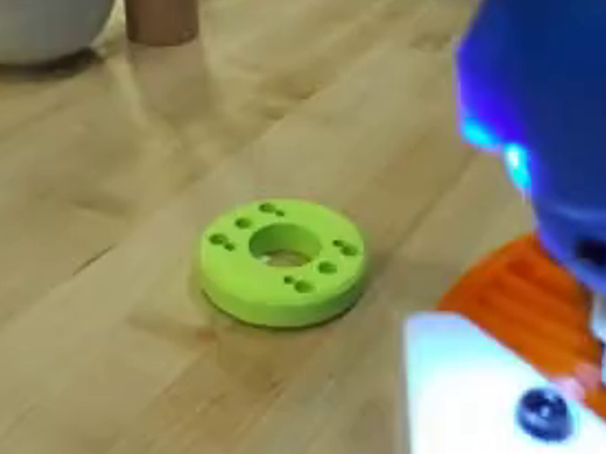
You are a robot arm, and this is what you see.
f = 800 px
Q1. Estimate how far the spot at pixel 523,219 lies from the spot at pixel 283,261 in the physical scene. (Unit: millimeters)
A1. Around 155 mm

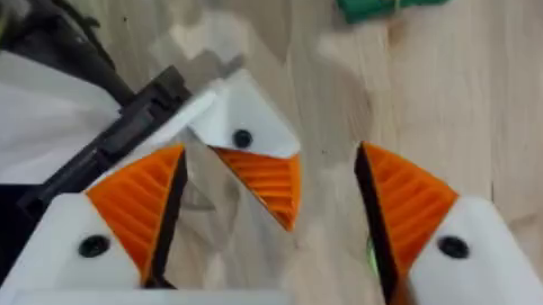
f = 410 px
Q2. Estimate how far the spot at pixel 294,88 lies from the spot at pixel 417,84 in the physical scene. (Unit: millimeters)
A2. Around 117 mm

